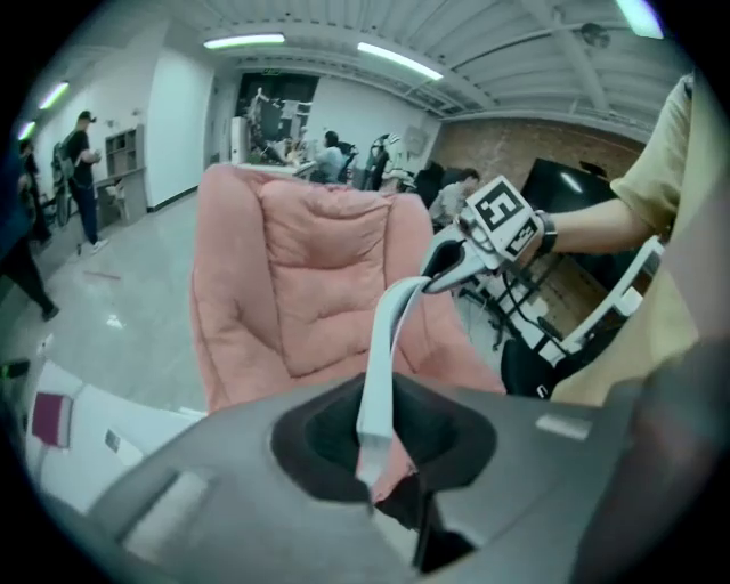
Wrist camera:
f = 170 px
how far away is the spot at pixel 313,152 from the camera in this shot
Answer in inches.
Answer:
68.3 inches.
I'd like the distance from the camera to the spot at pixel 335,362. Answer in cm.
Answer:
48.1 centimetres.
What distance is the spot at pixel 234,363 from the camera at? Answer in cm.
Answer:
22.0 centimetres.
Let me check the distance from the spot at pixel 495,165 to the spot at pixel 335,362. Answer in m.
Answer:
3.205 metres.
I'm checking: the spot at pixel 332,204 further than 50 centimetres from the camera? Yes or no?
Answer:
No.
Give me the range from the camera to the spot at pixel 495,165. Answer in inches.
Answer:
75.9 inches.
